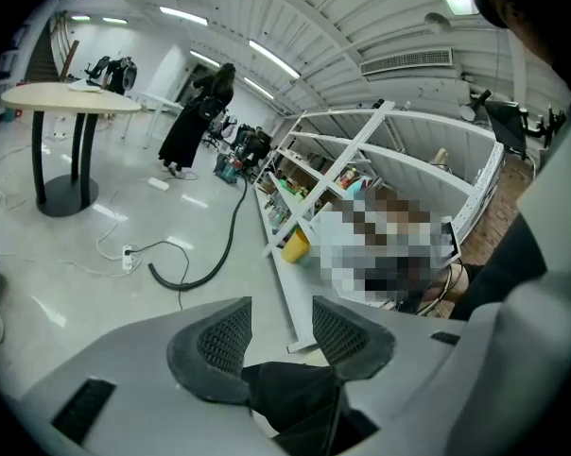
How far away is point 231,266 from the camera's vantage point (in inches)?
47.35

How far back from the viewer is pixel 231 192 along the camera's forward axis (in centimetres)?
234.8

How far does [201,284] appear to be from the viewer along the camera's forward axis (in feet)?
2.94

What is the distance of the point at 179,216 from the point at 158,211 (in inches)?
8.09

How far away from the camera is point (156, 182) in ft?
3.94

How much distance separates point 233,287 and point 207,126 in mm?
1935

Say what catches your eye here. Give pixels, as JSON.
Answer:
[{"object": "shelving rack", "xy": [356, 166]}]

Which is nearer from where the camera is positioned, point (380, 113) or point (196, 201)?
point (380, 113)

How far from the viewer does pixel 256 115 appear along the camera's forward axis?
18.581 ft

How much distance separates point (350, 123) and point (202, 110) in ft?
6.06

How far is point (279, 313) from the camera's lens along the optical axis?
112.6 centimetres

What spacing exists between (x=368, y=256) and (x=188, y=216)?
1.56m

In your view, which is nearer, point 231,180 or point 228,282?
point 228,282

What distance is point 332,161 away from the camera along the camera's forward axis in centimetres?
235.0

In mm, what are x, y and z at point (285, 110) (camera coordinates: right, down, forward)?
(50, -5141, 5223)

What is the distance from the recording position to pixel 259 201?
2.40 m

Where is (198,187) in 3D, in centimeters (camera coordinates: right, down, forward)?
(-123.0, -57.5, 178.2)

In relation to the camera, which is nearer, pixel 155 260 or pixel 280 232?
pixel 155 260
